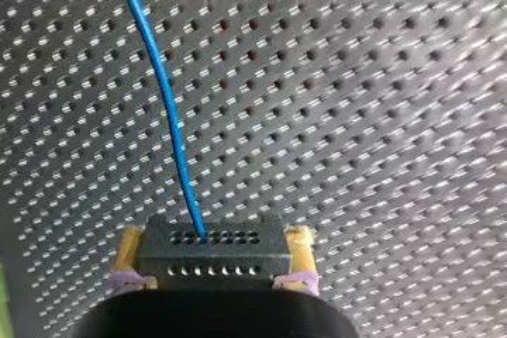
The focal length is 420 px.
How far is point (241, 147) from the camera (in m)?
0.325
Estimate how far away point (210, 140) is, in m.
0.326
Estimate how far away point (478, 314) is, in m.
0.368
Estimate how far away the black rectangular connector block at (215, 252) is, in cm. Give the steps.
Physical size ≈ 3.9 cm
Opposite edges: (135, 252), (289, 252)
Size in pixels = 289 − 135 = 154 px
Distance = focal length × physical size ÷ size in pixels = 420 × 3.9 ÷ 154 = 10.6 cm
